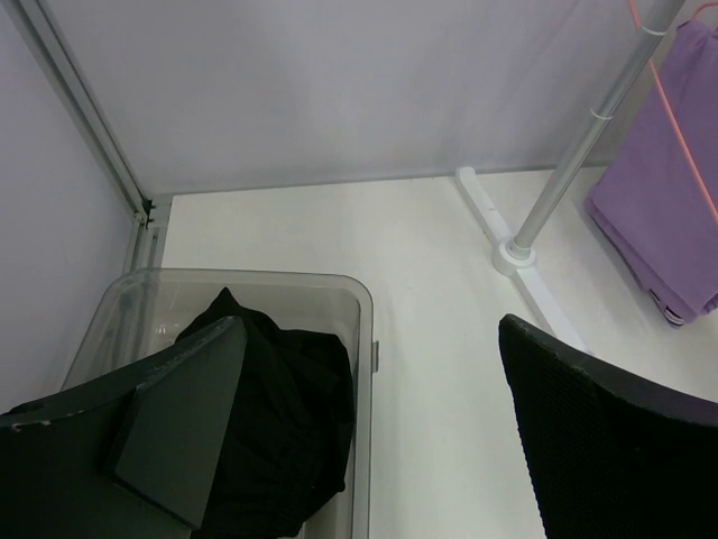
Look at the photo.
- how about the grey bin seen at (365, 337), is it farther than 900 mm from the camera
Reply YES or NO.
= NO
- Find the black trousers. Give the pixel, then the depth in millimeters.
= (275, 416), 429 mm
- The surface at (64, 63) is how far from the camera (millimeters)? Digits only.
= 521
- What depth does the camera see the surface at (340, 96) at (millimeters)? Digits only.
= 626
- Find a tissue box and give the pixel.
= Tissue box not found
